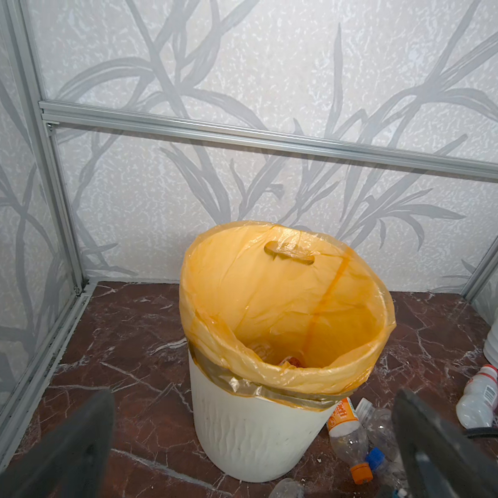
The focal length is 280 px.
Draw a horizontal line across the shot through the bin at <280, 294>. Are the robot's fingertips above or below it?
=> below
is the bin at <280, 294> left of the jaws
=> no
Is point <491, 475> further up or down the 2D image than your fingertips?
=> down
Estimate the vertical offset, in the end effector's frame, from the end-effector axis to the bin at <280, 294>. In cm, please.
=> down by 22.6cm
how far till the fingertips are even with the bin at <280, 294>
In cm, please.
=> about 37.1cm
